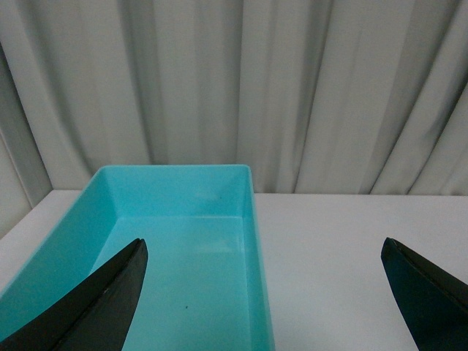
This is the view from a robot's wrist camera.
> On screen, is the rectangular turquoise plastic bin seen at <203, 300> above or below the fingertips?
below
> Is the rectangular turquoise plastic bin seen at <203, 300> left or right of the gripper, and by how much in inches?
1.9 left
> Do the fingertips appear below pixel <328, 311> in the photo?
no
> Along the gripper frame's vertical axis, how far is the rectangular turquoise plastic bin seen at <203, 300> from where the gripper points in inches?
10.0 down
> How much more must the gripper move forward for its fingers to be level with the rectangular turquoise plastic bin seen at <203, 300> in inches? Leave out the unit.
6.7
